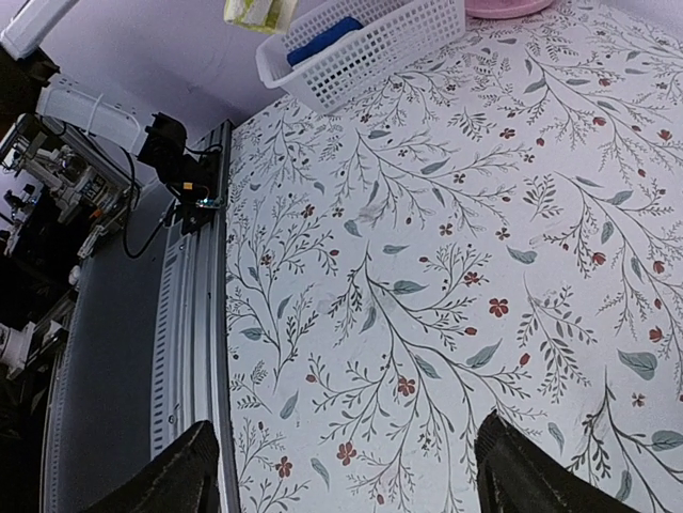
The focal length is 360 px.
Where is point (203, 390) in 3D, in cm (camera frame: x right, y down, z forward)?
(-15.7, 15.3, 37.0)

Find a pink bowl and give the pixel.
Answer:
(502, 5)

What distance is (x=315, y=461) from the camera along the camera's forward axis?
10.70 inches

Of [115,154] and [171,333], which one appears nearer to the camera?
[171,333]

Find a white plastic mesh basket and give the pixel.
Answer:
(374, 53)

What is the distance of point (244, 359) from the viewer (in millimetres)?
366

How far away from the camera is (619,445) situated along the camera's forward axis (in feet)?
0.557

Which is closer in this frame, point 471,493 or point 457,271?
point 471,493

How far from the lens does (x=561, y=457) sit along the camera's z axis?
0.614 ft

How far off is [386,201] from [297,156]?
0.638ft

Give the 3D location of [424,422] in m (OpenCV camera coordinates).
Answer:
(0.061, 0.127, 0.250)

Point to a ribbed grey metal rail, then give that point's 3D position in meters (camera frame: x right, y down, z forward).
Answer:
[192,322], at (-0.193, 0.088, 0.437)

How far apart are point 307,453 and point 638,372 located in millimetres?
268

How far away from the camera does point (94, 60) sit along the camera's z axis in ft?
1.866

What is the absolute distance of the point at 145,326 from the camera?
19.39 inches

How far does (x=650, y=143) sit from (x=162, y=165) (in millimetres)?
641

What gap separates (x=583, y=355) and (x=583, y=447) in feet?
0.216

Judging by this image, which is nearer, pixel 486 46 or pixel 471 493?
pixel 471 493

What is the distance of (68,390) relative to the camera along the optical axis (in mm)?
537

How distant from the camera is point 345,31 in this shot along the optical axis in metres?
0.566
